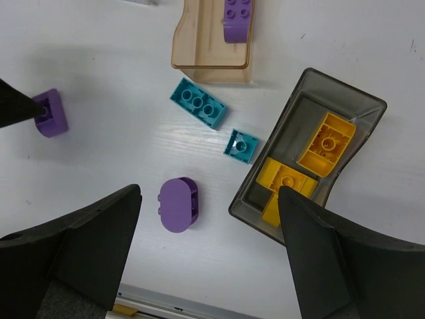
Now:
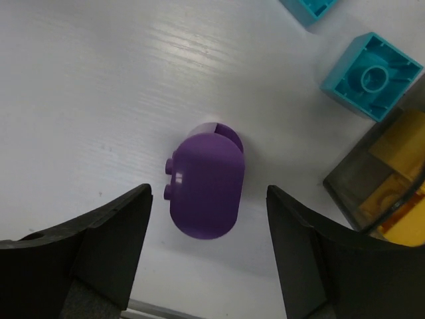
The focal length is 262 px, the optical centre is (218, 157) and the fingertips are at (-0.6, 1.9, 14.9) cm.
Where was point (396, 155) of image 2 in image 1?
[262, 179]
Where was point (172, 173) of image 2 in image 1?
[160, 200]
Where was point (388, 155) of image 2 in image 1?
[259, 180]
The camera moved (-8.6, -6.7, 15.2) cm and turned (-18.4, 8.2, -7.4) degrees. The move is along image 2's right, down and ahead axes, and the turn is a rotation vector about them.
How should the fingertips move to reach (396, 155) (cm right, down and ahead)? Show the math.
Match in image 1: (262, 179)
Lens distortion: small
Corrected for the turn = (262, 179) rotated by (18.4, -8.2, 7.4) degrees = (227, 97)
Parallax in x = 227 - 396 = -169 px
Pixels from centre = 227 - 218 = 9 px
Depth = (focal length · move right - pixels from centre · move ahead) / parallax = (262 · (-8.6) - 9 · 15.2) / (-169) = (-2253.2 - 136.8) / (-169) = -2390 / (-169) = 14.1 cm
Right of the camera = (x - centre x) · depth / focal length = (396 - 218) · 14.1 / 262 = 9.6 cm
Down from the camera = (y - centre y) · depth / focal length = (155 - 157) · 14.1 / 262 = -0.1 cm
Offset = (right, down, depth) - fingertips = (9.6, -0.1, 14.1) - (-0.6, 1.9, 14.9) = (10.2, -2.0, -0.8) cm
Between the fingers? no
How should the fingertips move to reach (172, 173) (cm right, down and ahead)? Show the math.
Match in image 1: (160, 200)
Lens distortion: small
Corrected for the turn = (160, 200) rotated by (18.4, -8.2, 7.4) degrees = (119, 104)
Parallax in y = 104 - 173 = -69 px
Pixels from centre = 104 - 157 = -53 px
Depth = (focal length · move down - pixels from centre · move ahead) / parallax = (262 · (-6.7) - (-53) · 15.2) / (-69) = (-1755.4 - (-805.6)) / (-69) = -949.8 / (-69) = 13.8 cm
Right of the camera = (x - centre x) · depth / focal length = (172 - 218) · 13.8 / 262 = -2.4 cm
Down from the camera = (y - centre y) · depth / focal length = (173 - 157) · 13.8 / 262 = 0.8 cm
Offset = (right, down, depth) - fingertips = (-2.4, 0.8, 13.8) - (-0.6, 1.9, 14.9) = (-1.8, -1.1, -1.1) cm
Between the fingers? maybe
